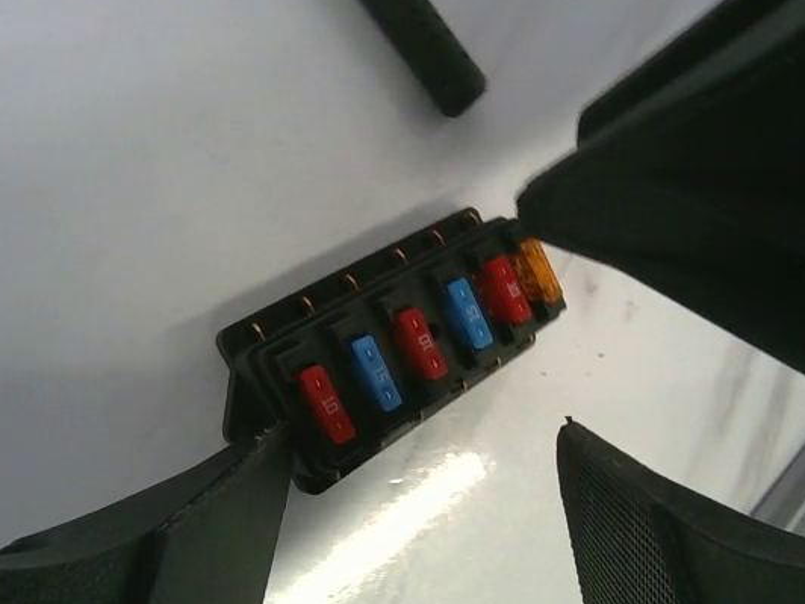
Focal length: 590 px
**Question:** How much further along its pointing direction must the tool tip go to reach the level of the fuse box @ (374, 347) (m)?
**Answer:** It's 0.02 m.

**Question:** What advance is still needed to bring the fingertips level with the black perforated hammer handle (m)?
**Answer:** Approximately 0.11 m.

